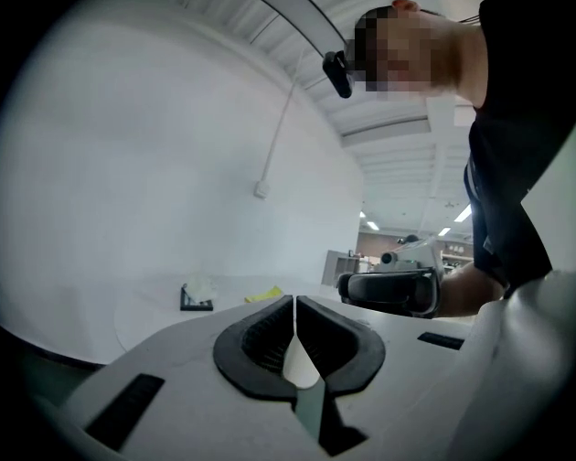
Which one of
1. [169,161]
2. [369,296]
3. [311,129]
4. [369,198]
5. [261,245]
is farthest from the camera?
[369,198]

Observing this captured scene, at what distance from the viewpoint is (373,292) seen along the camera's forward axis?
0.115 metres

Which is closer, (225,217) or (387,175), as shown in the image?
(225,217)

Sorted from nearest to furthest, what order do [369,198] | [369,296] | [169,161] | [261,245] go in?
[369,296], [169,161], [261,245], [369,198]

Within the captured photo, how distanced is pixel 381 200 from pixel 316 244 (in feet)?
9.522

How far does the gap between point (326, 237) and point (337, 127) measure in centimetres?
142.2

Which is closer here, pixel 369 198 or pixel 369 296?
pixel 369 296

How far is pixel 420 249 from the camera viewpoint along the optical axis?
0.467 ft

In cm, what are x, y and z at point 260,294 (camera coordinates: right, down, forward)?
(-14.0, 31.7, 64.8)

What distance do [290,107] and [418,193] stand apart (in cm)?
303.6

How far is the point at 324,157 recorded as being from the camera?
1.334 meters

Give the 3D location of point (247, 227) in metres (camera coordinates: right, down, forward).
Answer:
(-0.256, -0.020, 0.850)

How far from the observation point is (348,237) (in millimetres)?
1930

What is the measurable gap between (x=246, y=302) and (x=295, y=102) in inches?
61.26

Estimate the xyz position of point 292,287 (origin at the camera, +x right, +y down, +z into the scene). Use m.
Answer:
(0.026, 0.375, 0.867)

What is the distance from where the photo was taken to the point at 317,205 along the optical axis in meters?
1.323

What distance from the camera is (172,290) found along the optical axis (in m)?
0.450

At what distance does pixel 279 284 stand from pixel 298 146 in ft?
3.609

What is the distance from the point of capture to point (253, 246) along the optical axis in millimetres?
896

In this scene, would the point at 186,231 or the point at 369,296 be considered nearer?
the point at 369,296

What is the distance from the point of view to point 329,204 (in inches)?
57.93

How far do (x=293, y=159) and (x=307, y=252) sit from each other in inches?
32.92

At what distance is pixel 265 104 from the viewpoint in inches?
31.58
